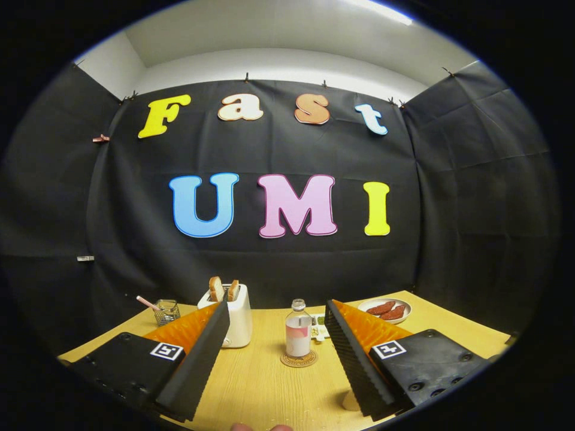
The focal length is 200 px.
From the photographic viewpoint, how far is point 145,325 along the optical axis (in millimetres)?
431

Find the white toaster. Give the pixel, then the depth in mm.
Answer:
(236, 321), 400 mm

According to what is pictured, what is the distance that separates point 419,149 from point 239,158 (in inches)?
46.36

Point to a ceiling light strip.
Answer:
(378, 10)

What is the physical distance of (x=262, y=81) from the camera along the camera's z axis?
0.90m

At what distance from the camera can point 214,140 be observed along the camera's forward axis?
0.80 m

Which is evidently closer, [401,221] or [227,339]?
[227,339]

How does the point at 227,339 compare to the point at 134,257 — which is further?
the point at 134,257

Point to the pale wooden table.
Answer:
(263, 389)

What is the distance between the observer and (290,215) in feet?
2.73

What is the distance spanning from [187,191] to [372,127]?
1135mm

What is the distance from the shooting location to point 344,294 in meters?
0.87

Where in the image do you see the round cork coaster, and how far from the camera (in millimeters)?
(299,361), 351 millimeters

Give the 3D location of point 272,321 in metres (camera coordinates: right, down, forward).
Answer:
(-0.050, 0.417, 0.580)

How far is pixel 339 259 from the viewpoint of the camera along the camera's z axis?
2.870 feet

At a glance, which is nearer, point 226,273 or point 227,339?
point 227,339

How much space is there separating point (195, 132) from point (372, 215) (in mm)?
996

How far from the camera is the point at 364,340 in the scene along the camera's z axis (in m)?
0.08

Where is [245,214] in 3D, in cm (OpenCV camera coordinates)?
(-17.3, -0.8, 79.2)

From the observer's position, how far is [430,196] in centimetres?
100.2

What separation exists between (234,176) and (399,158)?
99.8 centimetres
